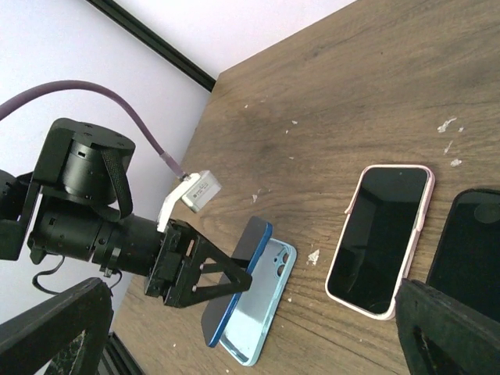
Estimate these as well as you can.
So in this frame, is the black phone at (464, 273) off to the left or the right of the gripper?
right
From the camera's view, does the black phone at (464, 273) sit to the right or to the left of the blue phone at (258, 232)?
right
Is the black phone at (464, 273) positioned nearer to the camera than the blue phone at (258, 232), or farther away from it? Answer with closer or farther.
closer
